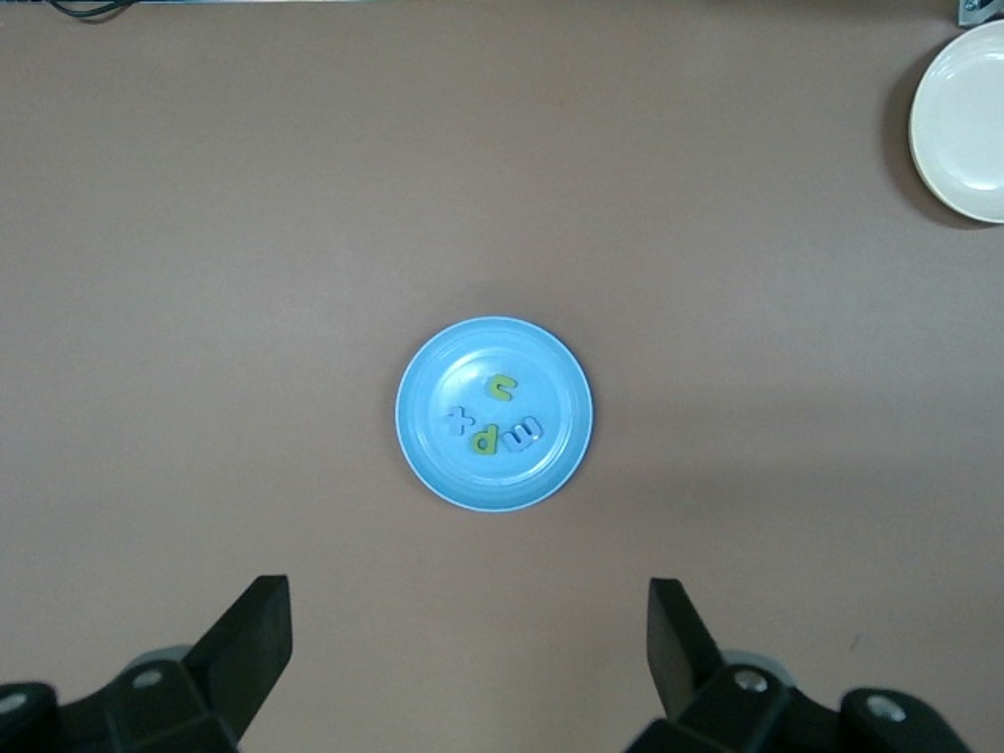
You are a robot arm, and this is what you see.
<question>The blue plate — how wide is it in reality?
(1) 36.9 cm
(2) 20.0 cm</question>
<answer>2</answer>
